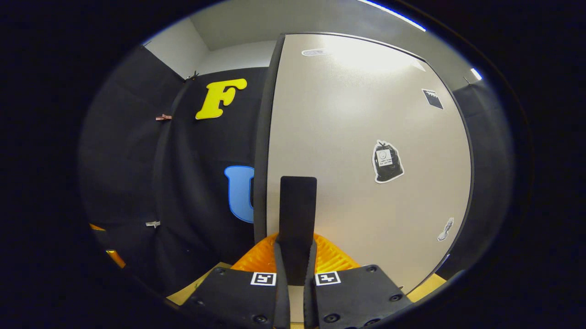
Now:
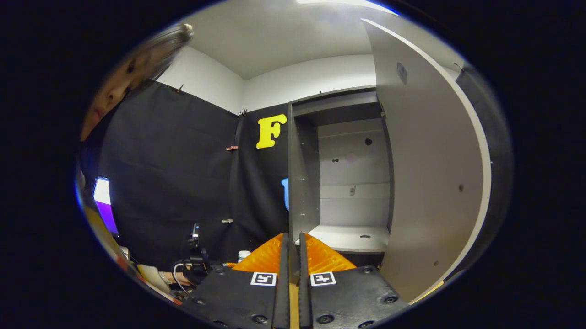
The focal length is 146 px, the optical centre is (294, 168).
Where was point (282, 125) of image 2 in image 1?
[239, 91]
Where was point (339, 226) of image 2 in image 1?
hidden
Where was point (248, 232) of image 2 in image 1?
[183, 239]
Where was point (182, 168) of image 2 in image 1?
[102, 143]
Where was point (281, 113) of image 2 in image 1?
[242, 77]
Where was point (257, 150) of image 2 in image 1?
[195, 121]
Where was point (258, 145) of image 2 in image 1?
[198, 115]
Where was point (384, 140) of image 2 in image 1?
hidden
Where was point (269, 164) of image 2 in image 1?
[208, 143]
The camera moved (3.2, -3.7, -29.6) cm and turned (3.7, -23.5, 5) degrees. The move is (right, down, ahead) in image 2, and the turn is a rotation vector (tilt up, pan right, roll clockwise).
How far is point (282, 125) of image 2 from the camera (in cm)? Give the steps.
Match in image 1: (239, 91)
Lens distortion: too large to triangulate
Depth ≈ 103.1 cm
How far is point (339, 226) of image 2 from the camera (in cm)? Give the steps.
Match in image 1: hidden, so can't triangulate
Depth ≈ 63.6 cm
